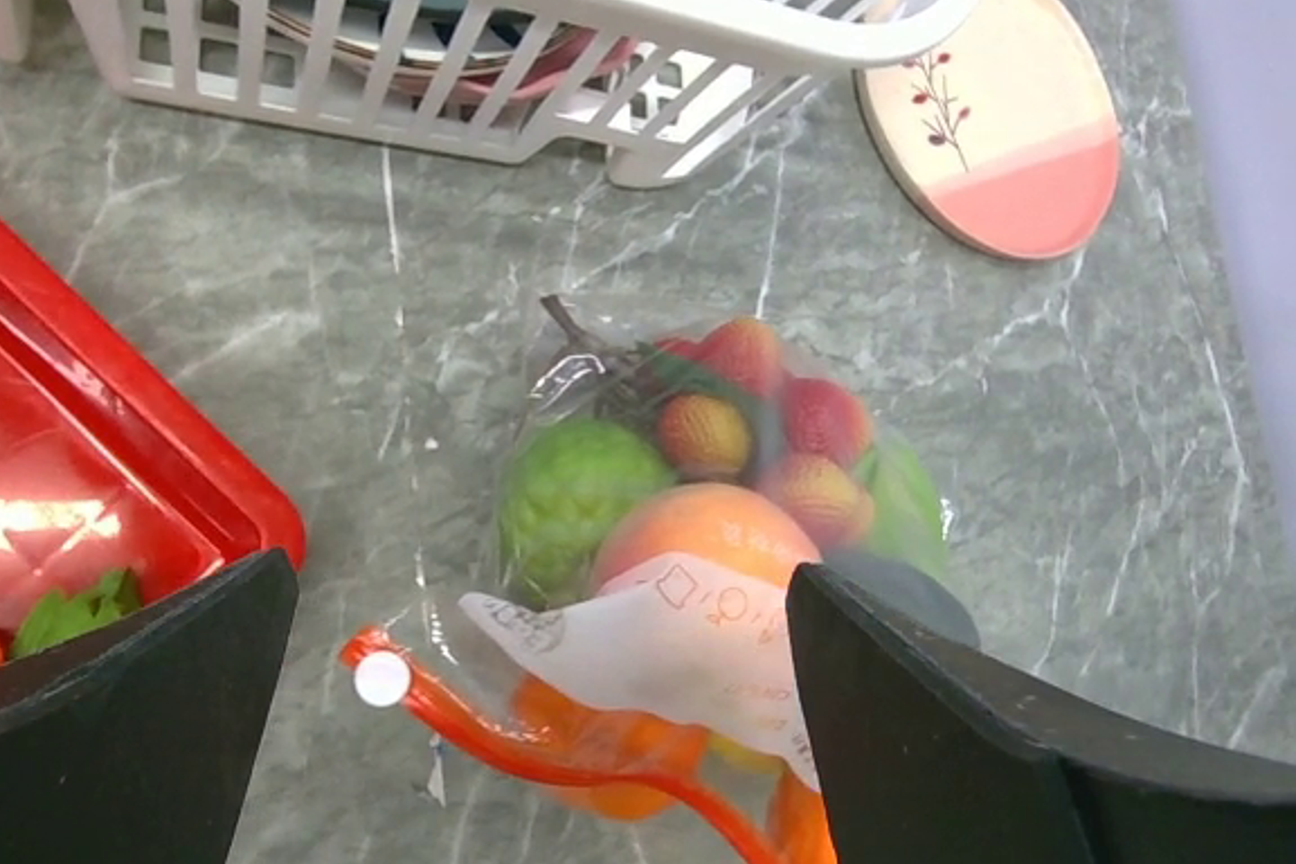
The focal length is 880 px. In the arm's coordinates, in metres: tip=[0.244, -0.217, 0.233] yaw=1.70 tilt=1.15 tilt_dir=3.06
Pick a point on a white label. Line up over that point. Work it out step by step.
White label: pixel (682, 642)
Where the gripper would land: (321, 629)
Error right in the image: about 0.072 m
Error up in the image: about -0.007 m
Image right, in the arm's axes = (cos(yaw), sin(yaw)) = (cos(1.70), sin(1.70)) = (-0.129, 0.992)
Image up, in the arm's axes = (-sin(yaw), cos(yaw)) = (-0.992, -0.129)
Move = error right * image right + error up * image up = 0.072 * (-0.129, 0.992) + (-0.007) * (-0.992, -0.129) = (-0.002, 0.072) m
Goal = tip + move = (0.244, -0.217) + (-0.002, 0.072) = (0.242, -0.145) m
Distance to move = sqrt((-0.002)^2 + 0.072^2) = 0.072 m
Lined up to begin with (within 0.02 m)? 0.072 >= 0.02, so no
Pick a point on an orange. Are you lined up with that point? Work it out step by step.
Orange: pixel (583, 736)
Where the gripper would land: (321, 629)
Error right in the image: about 0.060 m
Error up in the image: about -0.034 m
Image right, in the arm's axes = (cos(yaw), sin(yaw)) = (cos(1.70), sin(1.70)) = (-0.129, 0.992)
Image up, in the arm's axes = (-sin(yaw), cos(yaw)) = (-0.992, -0.129)
Move = error right * image right + error up * image up = 0.060 * (-0.129, 0.992) + (-0.034) * (-0.992, -0.129) = (0.026, 0.064) m
Goal = tip + move = (0.244, -0.217) + (0.026, 0.064) = (0.270, -0.153) m
Distance to move = sqrt(0.026^2 + 0.064^2) = 0.069 m
Lined up (within 0.02 m)? 0.069 >= 0.02, so no
